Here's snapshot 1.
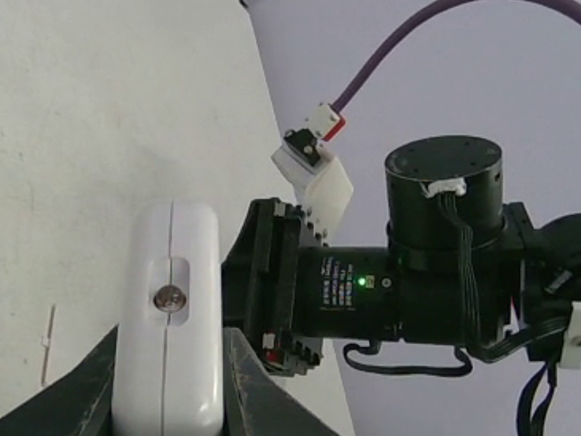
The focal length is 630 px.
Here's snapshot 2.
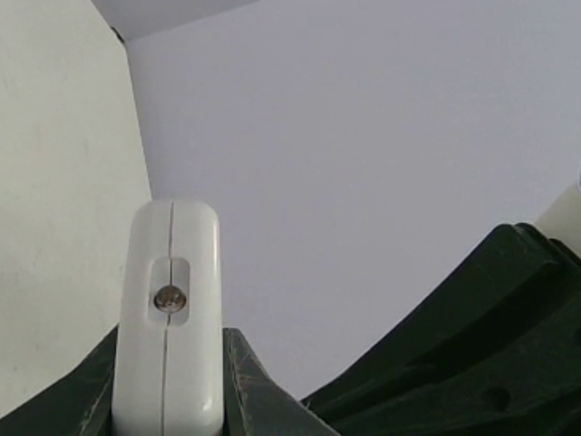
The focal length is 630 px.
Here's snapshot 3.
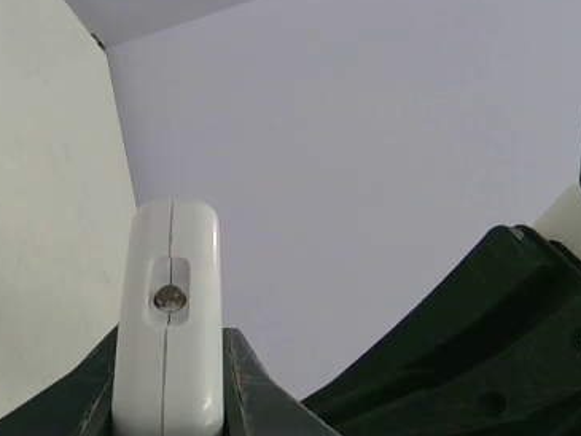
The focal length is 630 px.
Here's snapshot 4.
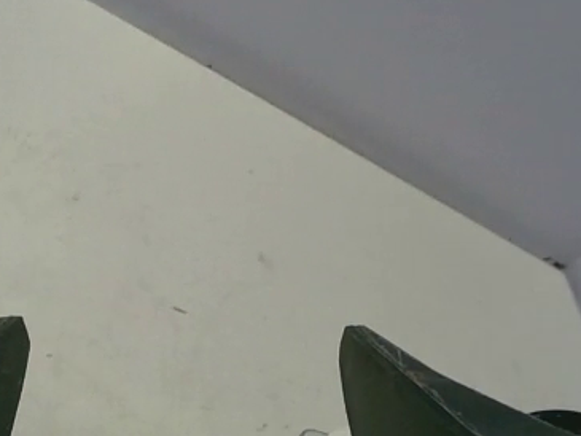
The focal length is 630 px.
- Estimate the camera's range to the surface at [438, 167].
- 94.5 centimetres from the camera.
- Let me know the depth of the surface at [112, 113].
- Close to 58.6 centimetres.
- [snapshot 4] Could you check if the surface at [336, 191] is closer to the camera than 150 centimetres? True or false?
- True
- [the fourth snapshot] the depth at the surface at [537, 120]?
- Close to 89.1 centimetres.
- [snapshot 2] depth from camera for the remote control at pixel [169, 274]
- Approximately 10.3 centimetres.
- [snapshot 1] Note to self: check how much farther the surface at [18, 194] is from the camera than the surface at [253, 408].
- Approximately 24.6 centimetres.
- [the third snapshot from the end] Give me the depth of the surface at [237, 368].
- Looks like 10.9 centimetres.
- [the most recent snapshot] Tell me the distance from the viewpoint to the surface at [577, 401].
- Roughly 84.4 centimetres.
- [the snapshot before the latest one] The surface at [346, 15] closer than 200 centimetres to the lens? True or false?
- True
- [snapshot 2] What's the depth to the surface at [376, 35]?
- The camera is 94.6 centimetres from the surface at [376, 35].
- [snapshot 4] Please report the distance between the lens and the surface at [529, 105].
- Somewhere near 87.2 centimetres.
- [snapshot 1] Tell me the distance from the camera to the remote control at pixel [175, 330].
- I'd estimate 9.4 centimetres.
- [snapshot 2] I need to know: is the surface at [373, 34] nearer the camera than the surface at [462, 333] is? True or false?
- False
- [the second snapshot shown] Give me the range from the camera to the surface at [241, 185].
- 91.2 centimetres, roughly.
